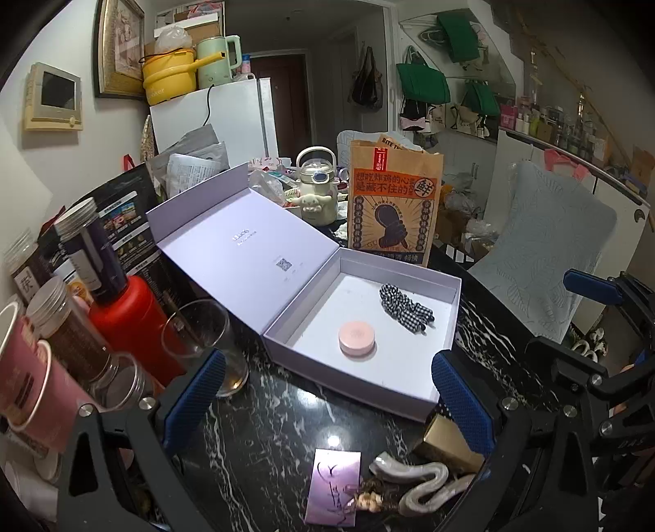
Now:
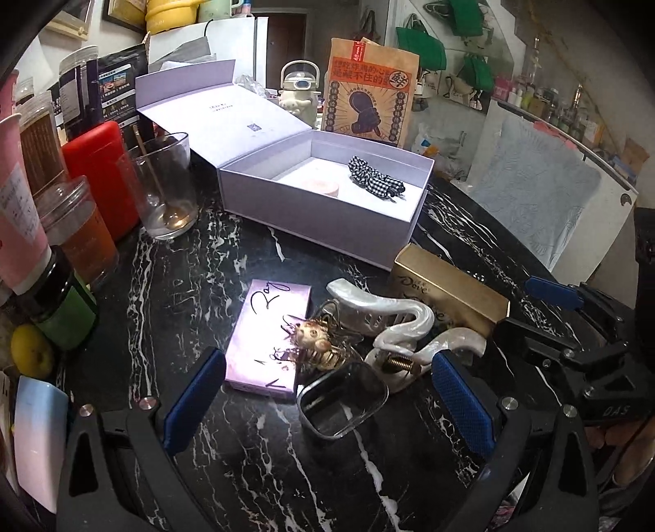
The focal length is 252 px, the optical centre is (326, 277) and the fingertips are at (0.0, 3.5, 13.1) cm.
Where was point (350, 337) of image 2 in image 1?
[391, 489]
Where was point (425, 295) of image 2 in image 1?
[443, 456]
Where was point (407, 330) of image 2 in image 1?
[428, 487]
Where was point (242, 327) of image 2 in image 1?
[315, 489]
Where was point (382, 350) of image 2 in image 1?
[408, 508]
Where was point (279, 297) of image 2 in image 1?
[338, 466]
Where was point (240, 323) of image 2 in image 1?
[313, 487]
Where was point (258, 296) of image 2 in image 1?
[322, 465]
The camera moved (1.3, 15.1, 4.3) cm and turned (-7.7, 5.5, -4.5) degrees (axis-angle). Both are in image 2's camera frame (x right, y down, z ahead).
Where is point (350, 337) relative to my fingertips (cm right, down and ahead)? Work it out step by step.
In image 1: (391, 489)
Lens distortion: too large to triangulate
Estimated depth ≈ 16.7 cm
Right of the camera = (x - centre x) · depth / focal length = (350 - 326) · 16.7 / 252 = 1.6 cm
Down from the camera = (y - centre y) · depth / focal length = (337 - 277) · 16.7 / 252 = 4.0 cm
From the fingertips = (right, down, depth) - fingertips = (1.6, 4.0, 16.7) - (0.0, 3.5, 13.1) = (1.6, 0.5, 3.6) cm
Would the fingertips close on that exact spot? no
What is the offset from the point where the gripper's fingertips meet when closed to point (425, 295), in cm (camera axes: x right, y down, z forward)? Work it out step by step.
In image 1: (443, 456)
Lens distortion: too large to triangulate
Estimated depth ≈ 17.8 cm
Right of the camera ≈ 7.4 cm
Down from the camera ≈ 1.4 cm
From the fingertips = (right, down, depth) - fingertips = (7.4, 1.4, 17.8) - (0.0, 3.5, 13.1) = (7.4, -2.1, 4.7) cm
Would the fingertips close on that exact spot? no
